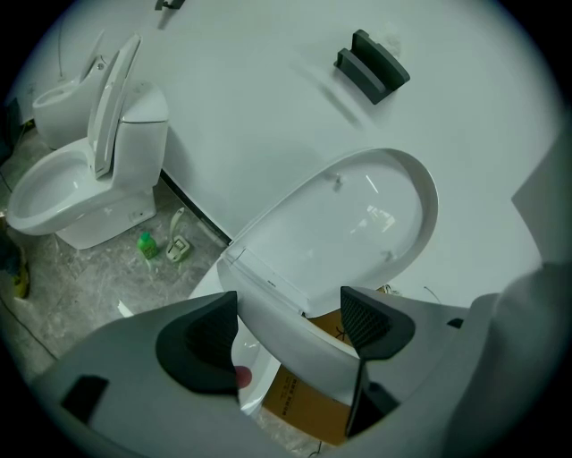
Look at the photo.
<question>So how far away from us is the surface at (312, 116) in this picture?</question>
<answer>13.2 in</answer>
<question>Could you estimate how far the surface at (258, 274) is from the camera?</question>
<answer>15.6 in</answer>
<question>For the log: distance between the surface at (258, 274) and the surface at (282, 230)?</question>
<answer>6.4 in</answer>
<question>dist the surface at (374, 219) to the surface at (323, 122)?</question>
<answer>12.3 in</answer>
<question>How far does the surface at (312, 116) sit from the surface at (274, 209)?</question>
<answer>12.0 in</answer>
